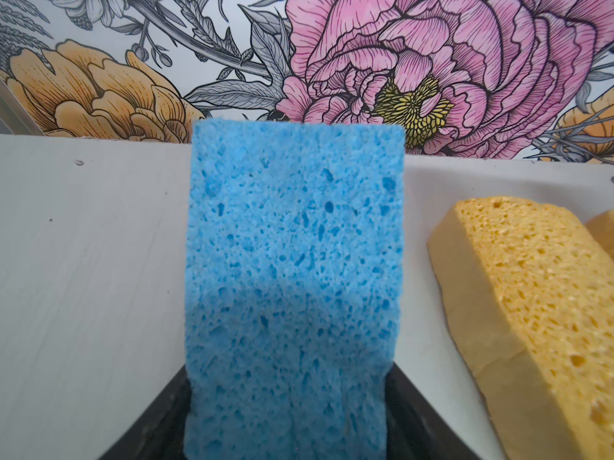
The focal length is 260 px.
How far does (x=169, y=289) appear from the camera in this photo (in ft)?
0.406

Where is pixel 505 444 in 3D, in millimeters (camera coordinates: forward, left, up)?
(108, -76, -77)

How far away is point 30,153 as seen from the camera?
6.14 inches

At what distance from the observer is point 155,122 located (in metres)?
0.315

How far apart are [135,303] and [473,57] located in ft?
1.175

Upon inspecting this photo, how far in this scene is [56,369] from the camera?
3.97 inches

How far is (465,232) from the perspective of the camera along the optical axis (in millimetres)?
125

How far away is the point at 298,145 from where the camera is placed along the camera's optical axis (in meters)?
0.080

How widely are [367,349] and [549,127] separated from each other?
42.3cm

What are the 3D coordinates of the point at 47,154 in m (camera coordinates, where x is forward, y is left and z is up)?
(0.157, 0.170, 0.046)

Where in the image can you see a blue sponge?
(292,259)

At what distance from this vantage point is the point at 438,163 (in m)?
0.198

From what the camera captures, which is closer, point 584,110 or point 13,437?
point 13,437

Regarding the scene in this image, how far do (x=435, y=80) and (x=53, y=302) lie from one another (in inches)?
14.36

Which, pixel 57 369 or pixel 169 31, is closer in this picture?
pixel 57 369

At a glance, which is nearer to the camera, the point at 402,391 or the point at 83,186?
the point at 402,391

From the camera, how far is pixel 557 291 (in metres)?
0.112

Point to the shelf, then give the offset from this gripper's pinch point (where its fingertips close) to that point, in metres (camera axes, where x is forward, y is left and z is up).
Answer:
(50, 259), offset (0.028, 0.123, 0.034)

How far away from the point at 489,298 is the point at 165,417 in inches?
4.69
